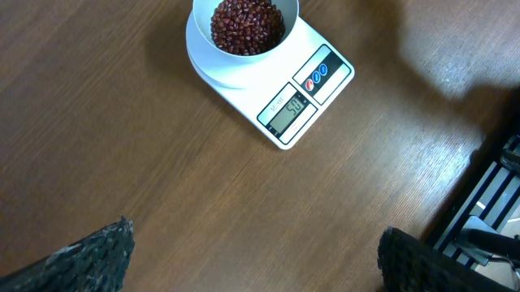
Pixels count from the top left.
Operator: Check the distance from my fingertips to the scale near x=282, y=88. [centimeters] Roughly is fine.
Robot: approximately 28 cm
